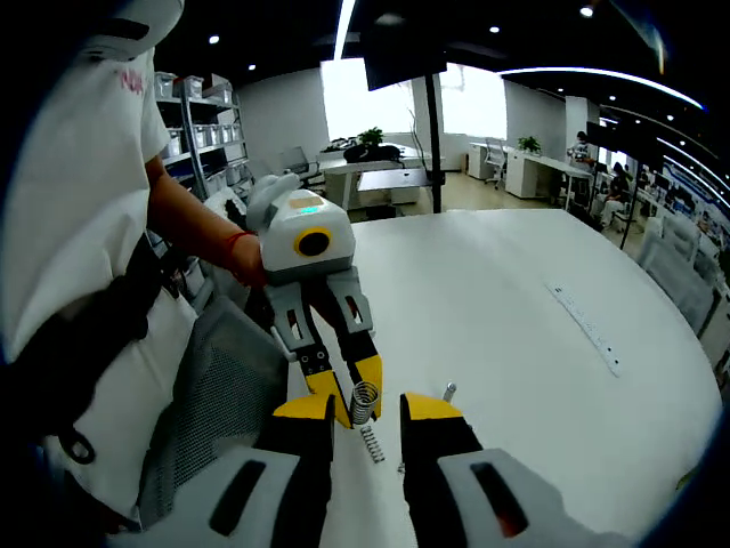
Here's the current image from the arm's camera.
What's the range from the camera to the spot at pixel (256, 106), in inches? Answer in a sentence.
The estimated depth of the spot at pixel (256, 106) from the camera is 125.3 inches.
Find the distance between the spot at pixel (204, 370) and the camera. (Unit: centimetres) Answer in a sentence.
The camera is separated from the spot at pixel (204, 370) by 25.0 centimetres.
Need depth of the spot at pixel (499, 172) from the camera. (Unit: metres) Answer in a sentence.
From the lens, the spot at pixel (499, 172) is about 3.489 metres away.
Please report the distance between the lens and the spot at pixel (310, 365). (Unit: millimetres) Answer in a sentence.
From the lens, the spot at pixel (310, 365) is about 165 millimetres away.
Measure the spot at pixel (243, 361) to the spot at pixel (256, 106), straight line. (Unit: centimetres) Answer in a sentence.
A straight line from the spot at pixel (243, 361) to the spot at pixel (256, 106) would be 480.8 centimetres long.
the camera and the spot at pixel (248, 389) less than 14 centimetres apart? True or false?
false
